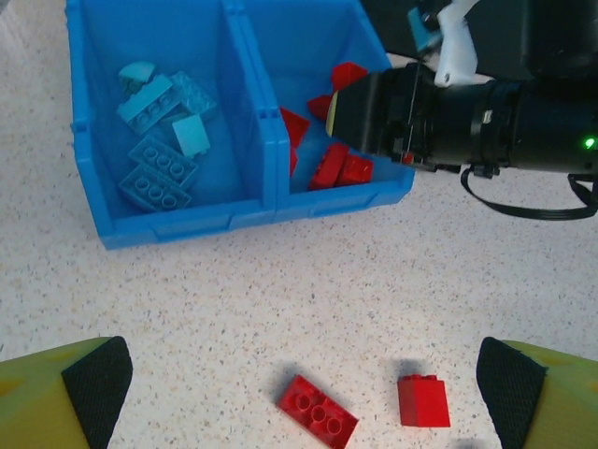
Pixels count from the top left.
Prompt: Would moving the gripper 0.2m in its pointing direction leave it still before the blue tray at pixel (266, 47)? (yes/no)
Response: yes

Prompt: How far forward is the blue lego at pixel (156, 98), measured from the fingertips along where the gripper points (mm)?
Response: ~341mm

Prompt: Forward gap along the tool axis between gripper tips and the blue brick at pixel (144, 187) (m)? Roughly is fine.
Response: ~0.27m

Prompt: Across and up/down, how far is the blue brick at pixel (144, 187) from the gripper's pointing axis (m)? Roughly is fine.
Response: 0.16m left, 0.06m down

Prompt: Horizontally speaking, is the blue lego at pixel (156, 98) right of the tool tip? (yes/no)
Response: no

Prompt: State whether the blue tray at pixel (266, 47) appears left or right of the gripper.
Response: left

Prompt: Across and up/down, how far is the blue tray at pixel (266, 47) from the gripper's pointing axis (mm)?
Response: 49mm left, 64mm up

